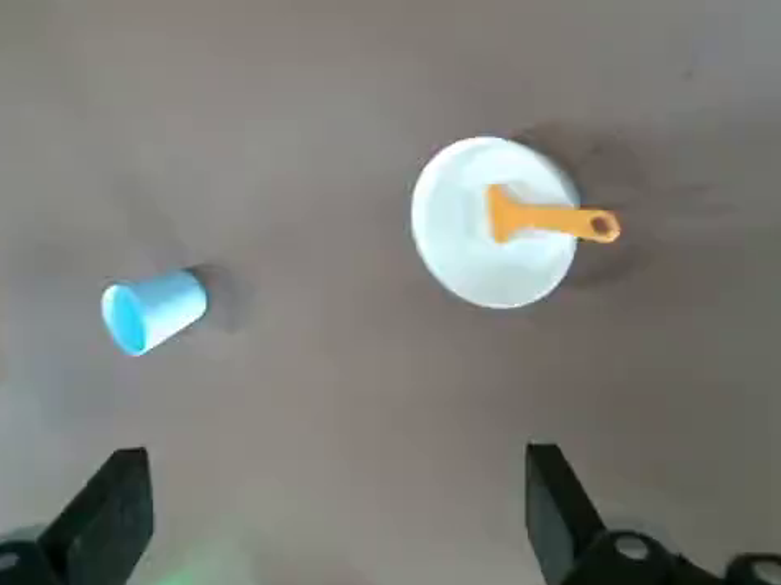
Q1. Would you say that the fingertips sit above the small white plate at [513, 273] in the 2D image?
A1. No.

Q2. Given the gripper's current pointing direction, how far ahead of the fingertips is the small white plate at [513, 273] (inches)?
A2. Close to 11.6 inches.

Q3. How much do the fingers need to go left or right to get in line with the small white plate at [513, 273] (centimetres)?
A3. My estimate is 10.3 centimetres right.

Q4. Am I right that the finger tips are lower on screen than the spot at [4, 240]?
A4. Yes.

